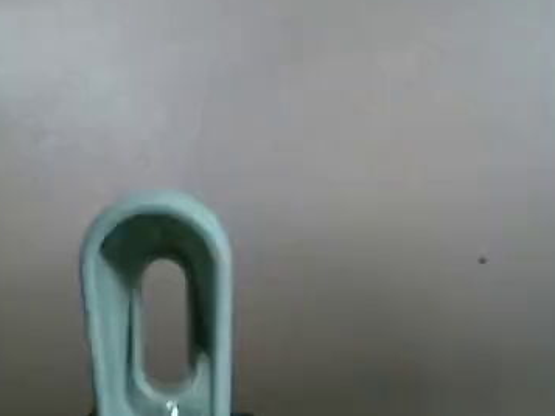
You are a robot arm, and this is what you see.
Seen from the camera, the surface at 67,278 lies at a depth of 294 millimetres.
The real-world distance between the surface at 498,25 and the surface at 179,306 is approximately 214 millimetres.
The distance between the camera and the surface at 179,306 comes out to 295 millimetres.
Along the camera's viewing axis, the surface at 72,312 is 292 millimetres out.
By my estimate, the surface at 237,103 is 312 millimetres from the camera.
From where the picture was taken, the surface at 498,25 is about 324 millimetres away.
